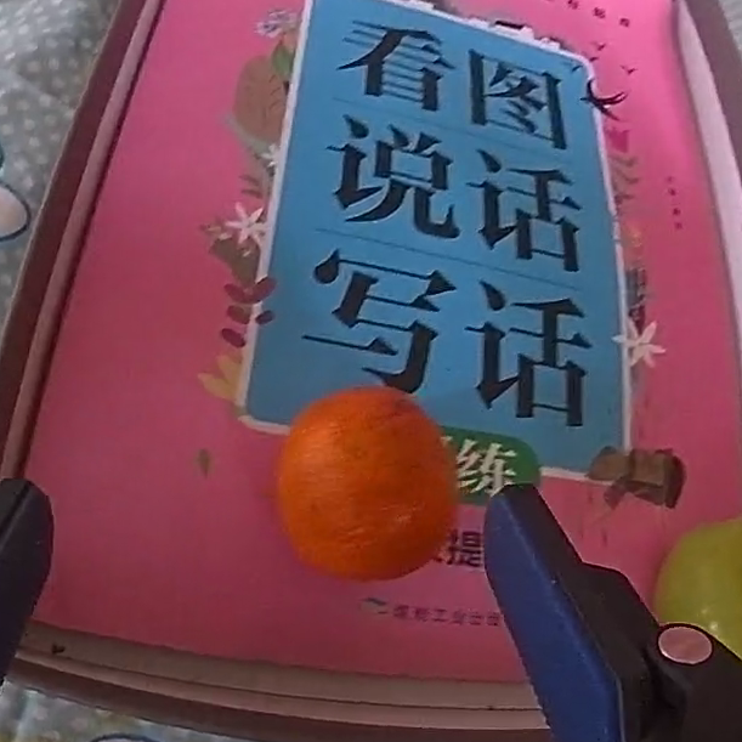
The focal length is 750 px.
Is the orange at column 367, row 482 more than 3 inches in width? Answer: no
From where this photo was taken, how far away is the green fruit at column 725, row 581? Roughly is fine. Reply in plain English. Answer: Somewhere near 6 inches.
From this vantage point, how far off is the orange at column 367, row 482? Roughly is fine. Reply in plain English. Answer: Maybe 6 inches.
